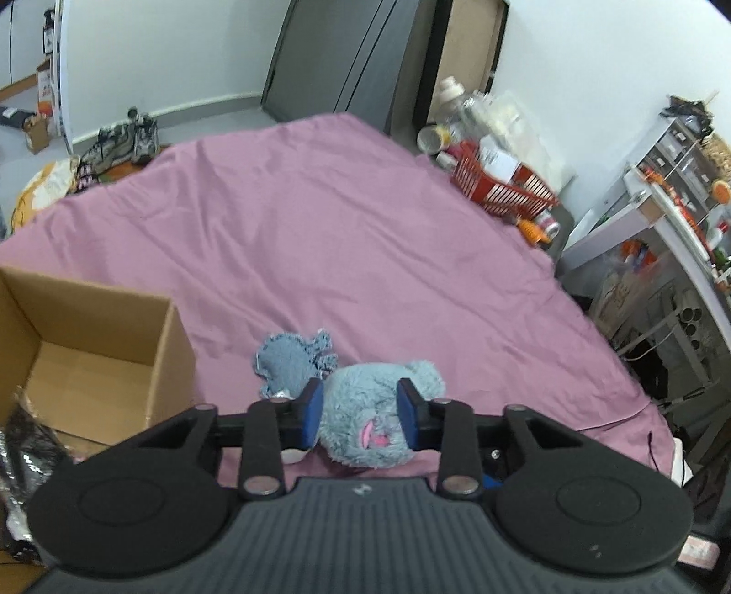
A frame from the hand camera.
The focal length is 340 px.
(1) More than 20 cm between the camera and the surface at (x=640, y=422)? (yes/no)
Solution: yes
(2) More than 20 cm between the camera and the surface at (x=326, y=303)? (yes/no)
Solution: yes
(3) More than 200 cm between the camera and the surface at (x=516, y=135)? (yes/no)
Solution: no
